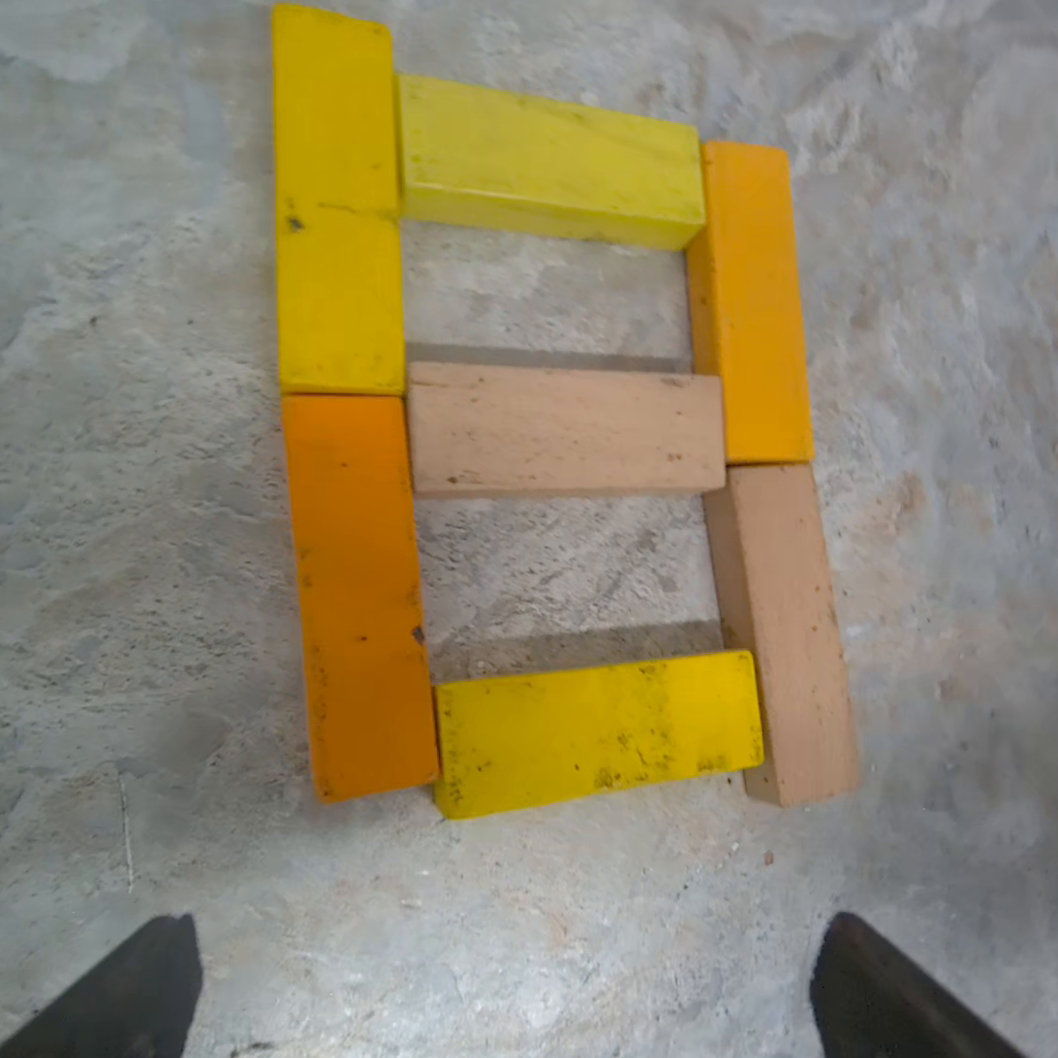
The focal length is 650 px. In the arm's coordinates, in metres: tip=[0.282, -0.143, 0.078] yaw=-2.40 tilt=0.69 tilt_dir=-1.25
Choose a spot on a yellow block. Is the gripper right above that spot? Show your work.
Yellow block: pixel (545, 739)
Where the gripper would land: (415, 829)
Offset right in the image ~ 0.029 m
Offset up in the image ~ 0.020 m
Image right, in the arm's axes = (cos(yaw), sin(yaw)) = (cos(-2.40), sin(-2.40)) = (-0.737, -0.675)
Image up, in the arm's axes = (-sin(yaw), cos(yaw)) = (0.675, -0.737)
Move = offset right * image right + offset up * image up = 0.029 * (-0.737, -0.675) + 0.020 * (0.675, -0.737) = (-0.008, -0.034) m
Goal = tip + move = (0.282, -0.143) + (-0.008, -0.034) = (0.274, -0.177) m
Length of the move = sqrt((-0.008)**2 + (-0.034)**2) = 0.035 m
Lined up (within 0.02 m)? 0.035 >= 0.02, so no
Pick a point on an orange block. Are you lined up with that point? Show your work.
Orange block: pixel (346, 432)
Where the gripper would land: (415, 829)
Offset right in the image ~ -0.020 m
Offset up in the image ~ 0.088 m
Image right, in the arm's axes = (cos(yaw), sin(yaw)) = (cos(-2.40), sin(-2.40)) = (-0.737, -0.675)
Image up, in the arm's axes = (-sin(yaw), cos(yaw)) = (0.675, -0.737)
Move = offset right * image right + offset up * image up = -0.020 * (-0.737, -0.675) + 0.088 * (0.675, -0.737) = (0.074, -0.051) m
Goal = tip + move = (0.282, -0.143) + (0.074, -0.051) = (0.356, -0.194) m
Length of the move = sqrt(0.074**2 + (-0.051)**2) = 0.090 m
Lined up (within 0.02 m)? 0.090 >= 0.02, so no
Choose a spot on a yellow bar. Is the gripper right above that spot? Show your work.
Yellow bar: pixel (332, 57)
Where the gripper would land: (415, 829)
Offset right in the image ~ -0.026 m
Offset up in the image ~ 0.176 m
Image right, in the arm's axes = (cos(yaw), sin(yaw)) = (cos(-2.40), sin(-2.40)) = (-0.737, -0.675)
Image up, in the arm's axes = (-sin(yaw), cos(yaw)) = (0.675, -0.737)
Move = offset right * image right + offset up * image up = -0.026 * (-0.737, -0.675) + 0.176 * (0.675, -0.737) = (0.138, -0.112) m
Goal = tip + move = (0.282, -0.143) + (0.138, -0.112) = (0.420, -0.255) m
Length of the move = sqrt(0.138**2 + (-0.112)**2) = 0.178 m
Lined up (within 0.02 m)? 0.178 >= 0.02, so no
